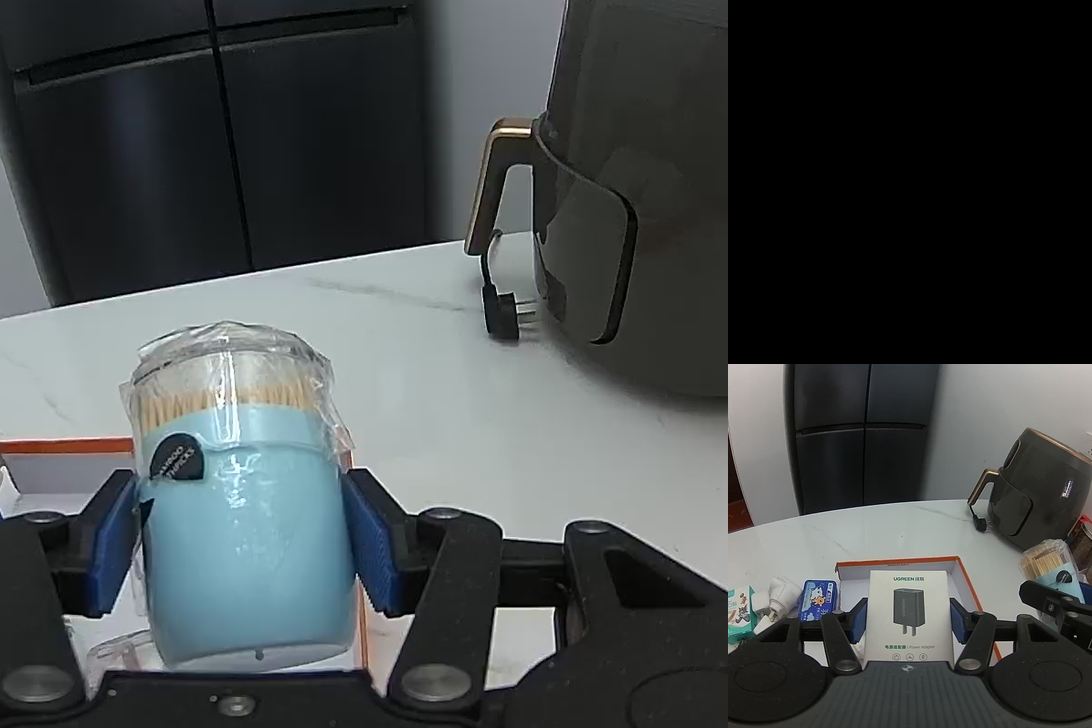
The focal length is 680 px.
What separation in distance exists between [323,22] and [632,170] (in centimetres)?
99.2

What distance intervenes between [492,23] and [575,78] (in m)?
0.745

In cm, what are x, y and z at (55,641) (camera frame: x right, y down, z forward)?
(-3.1, 3.0, 6.2)

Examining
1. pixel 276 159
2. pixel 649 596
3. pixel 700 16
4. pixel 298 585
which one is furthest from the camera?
pixel 276 159

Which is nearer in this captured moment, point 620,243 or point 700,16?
point 700,16

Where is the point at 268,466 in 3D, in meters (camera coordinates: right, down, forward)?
(-0.017, 0.018, 0.119)

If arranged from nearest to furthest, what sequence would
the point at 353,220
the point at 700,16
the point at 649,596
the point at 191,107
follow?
1. the point at 649,596
2. the point at 700,16
3. the point at 191,107
4. the point at 353,220

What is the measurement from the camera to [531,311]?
55.4cm

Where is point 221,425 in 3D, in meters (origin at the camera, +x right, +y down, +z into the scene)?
(-0.026, 0.011, 0.121)

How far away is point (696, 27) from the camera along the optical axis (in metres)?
0.322

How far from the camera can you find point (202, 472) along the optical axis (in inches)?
4.60

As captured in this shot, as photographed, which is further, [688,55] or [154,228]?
[154,228]

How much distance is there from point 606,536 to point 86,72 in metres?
1.292

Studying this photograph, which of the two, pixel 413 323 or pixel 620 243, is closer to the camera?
pixel 620 243

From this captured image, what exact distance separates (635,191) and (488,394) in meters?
0.177

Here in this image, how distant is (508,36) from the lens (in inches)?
40.32

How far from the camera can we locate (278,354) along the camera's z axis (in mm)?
132

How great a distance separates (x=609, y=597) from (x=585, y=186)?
381 mm

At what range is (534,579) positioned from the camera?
3.63 inches

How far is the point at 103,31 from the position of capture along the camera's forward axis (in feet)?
3.539

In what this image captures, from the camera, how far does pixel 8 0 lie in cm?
98.3

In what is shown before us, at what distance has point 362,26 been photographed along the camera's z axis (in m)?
1.214

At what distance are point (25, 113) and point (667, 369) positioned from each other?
3.863 feet
